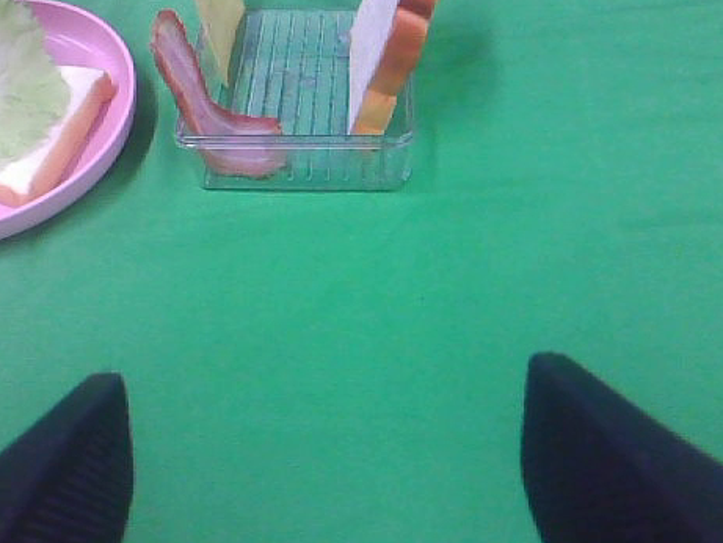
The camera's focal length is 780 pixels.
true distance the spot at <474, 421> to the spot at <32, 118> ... 310 mm
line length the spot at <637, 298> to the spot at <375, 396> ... 144 mm
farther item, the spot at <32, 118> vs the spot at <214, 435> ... The spot at <32, 118>
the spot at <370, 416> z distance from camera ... 376 mm
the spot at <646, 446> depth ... 92 mm
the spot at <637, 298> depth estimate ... 413 mm
